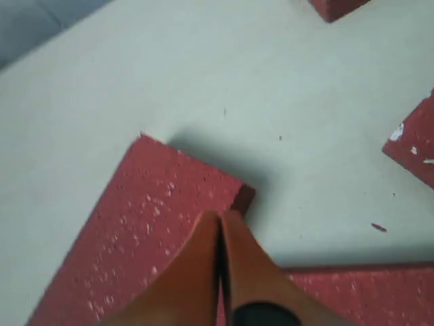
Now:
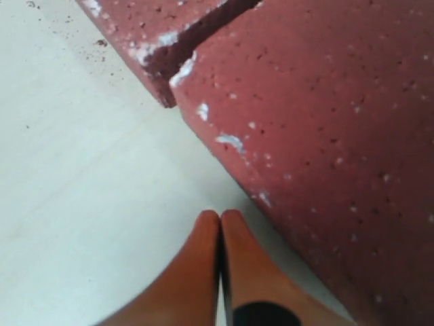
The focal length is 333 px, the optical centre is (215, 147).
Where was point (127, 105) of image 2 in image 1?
[304, 17]
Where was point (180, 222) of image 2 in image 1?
[323, 67]
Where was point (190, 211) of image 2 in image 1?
[329, 63]
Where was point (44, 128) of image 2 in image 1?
[265, 27]
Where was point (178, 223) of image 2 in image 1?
[322, 68]
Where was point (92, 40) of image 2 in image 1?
out of view
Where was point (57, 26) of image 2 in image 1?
out of view
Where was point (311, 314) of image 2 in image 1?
on the gripper
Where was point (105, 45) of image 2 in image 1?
out of view
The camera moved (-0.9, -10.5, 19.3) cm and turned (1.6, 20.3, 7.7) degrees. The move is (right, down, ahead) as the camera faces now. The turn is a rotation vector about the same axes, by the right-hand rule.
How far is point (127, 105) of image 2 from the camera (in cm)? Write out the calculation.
Same point in image 1: (304, 17)
Lens distortion: small
Corrected for the turn = (304, 17) rotated by (-1.6, -20.3, -7.7) degrees = (167, 28)
Shift in y = 28 − 105 = -77 px
Pixels from centre = 28 − 147 = -119 px
Depth = (focal length × move down − pixels from centre × move ahead) / shift = (333 × (-10.5) − (-119) × 19.3) / (-77) = (-3496.5 − (-2296.7)) / (-77) = -1199.8 / (-77) = 15.6 cm
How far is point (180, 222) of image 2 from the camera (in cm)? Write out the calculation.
Same point in image 1: (323, 67)
Lens distortion: small
Corrected for the turn = (323, 67) rotated by (-1.6, -20.3, -7.7) degrees = (191, 75)
Shift in y = 75 − 222 = -147 px
Pixels from centre = 75 − 147 = -72 px
Depth = (focal length × move down − pixels from centre × move ahead) / shift = (333 × (-10.5) − (-72) × 19.3) / (-147) = (-3496.5 − (-1389.6)) / (-147) = -2106.9 / (-147) = 14.3 cm
